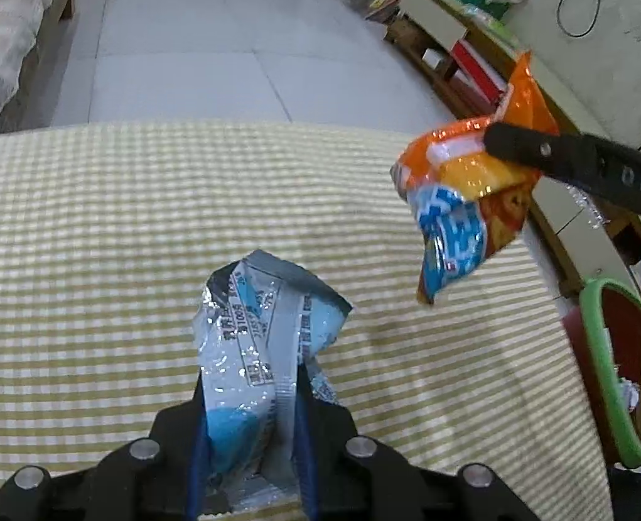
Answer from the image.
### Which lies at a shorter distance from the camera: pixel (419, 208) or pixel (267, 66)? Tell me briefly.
Pixel (419, 208) is closer to the camera.

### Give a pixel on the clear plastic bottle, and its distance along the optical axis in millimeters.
I can't spot any clear plastic bottle.

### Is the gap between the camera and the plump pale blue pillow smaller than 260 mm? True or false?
I don't see the plump pale blue pillow anywhere in the frame.

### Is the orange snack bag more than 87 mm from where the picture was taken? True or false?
true

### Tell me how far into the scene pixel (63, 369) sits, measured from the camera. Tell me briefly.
Somewhere near 178 mm.

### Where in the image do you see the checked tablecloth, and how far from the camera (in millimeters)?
(107, 261), 225 mm

